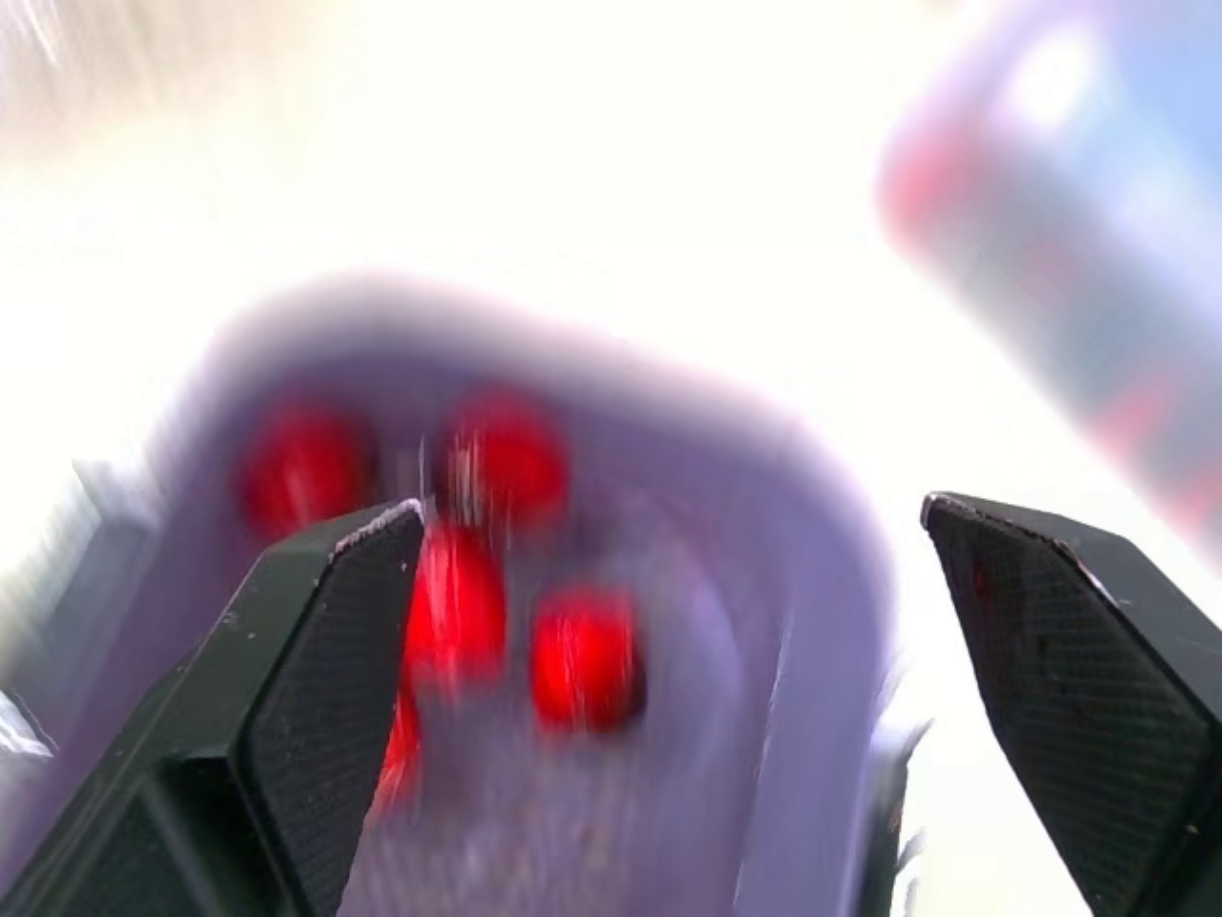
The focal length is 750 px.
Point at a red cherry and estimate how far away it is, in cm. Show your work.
Position in the image: (587, 677)
Endpoints: (587, 589), (587, 728)
Span in the image = 728 − 589 = 139 px
Actual span ≈ 3.2 cm
Depth = focal length × actual span / span in the image = 750 × 3.2 / 139 = 17.3 cm
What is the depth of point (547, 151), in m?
0.244
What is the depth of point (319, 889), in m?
0.066
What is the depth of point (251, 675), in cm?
6.1
